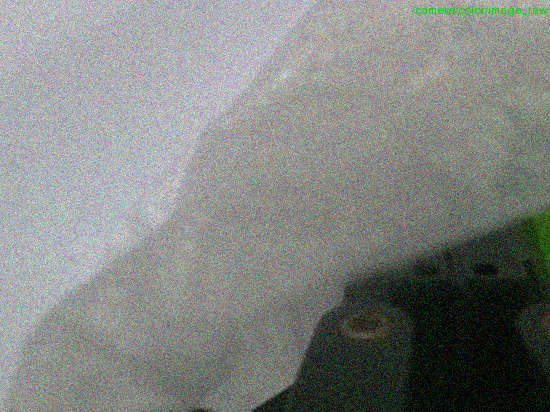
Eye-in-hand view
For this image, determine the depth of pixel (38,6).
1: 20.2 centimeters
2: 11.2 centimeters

2: 11.2 centimeters

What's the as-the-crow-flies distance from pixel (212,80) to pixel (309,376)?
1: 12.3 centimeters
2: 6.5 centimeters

2: 6.5 centimeters

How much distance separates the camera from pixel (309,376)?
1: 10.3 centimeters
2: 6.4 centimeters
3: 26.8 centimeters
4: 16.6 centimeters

2: 6.4 centimeters

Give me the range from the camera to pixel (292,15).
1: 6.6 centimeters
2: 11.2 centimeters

2: 11.2 centimeters

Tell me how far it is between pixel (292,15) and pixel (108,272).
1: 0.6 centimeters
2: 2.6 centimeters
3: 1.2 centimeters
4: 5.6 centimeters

4: 5.6 centimeters

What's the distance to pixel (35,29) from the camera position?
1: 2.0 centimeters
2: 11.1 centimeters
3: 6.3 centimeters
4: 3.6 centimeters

2: 11.1 centimeters

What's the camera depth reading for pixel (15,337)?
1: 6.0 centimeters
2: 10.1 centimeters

2: 10.1 centimeters

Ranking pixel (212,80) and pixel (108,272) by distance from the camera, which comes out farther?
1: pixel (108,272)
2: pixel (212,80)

2: pixel (212,80)

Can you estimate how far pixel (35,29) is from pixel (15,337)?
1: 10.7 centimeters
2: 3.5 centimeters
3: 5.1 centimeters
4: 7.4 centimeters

3: 5.1 centimeters

